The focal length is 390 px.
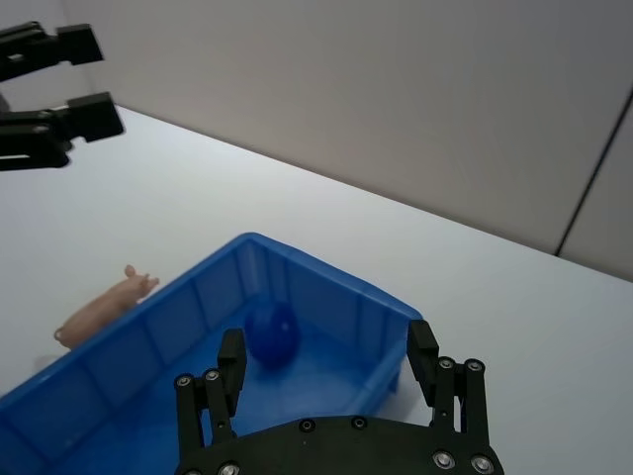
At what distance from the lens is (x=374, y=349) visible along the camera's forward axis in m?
0.316

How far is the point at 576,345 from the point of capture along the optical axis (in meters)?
0.337

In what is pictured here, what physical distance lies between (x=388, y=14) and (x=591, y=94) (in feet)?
0.704

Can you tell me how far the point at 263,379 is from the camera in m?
0.314

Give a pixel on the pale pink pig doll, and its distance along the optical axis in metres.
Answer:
[105, 309], 0.320 metres

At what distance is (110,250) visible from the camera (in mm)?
457

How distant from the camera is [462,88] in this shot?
0.408 metres

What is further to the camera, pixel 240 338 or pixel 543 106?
pixel 543 106

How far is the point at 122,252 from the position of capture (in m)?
0.456

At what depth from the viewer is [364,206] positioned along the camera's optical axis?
513 mm

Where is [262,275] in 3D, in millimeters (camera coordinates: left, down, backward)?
(49, 35, -365)

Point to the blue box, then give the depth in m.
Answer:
(327, 287), 0.313 m

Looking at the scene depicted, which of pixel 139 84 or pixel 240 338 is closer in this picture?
pixel 240 338

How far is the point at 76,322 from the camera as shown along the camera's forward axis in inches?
12.08

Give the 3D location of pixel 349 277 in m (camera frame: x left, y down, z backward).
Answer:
(-0.027, 0.031, -0.306)

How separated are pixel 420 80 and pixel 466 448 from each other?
0.409 m

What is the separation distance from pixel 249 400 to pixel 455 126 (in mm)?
351

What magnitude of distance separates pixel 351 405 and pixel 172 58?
64.5cm
